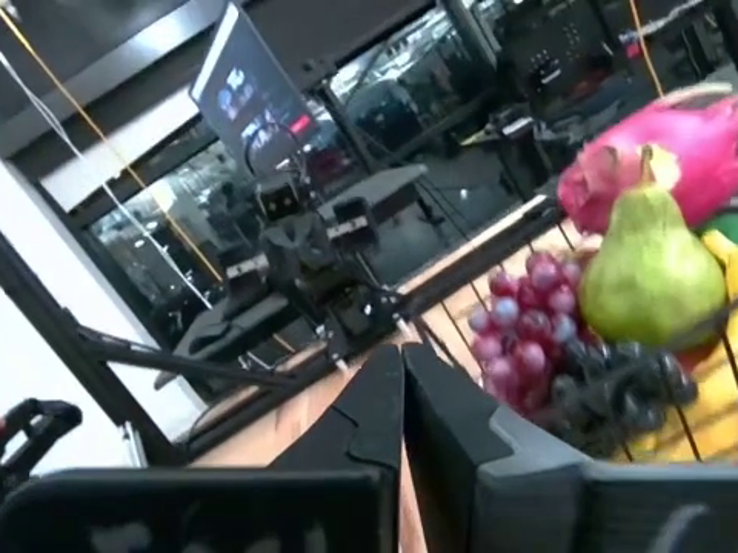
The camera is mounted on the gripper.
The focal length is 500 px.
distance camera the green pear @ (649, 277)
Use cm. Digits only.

26

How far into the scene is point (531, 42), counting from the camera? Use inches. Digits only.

91

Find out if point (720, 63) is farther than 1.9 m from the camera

Yep

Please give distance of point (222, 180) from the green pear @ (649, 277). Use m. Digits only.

3.68

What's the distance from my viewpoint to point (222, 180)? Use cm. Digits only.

365

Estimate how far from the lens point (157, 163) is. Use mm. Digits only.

3555

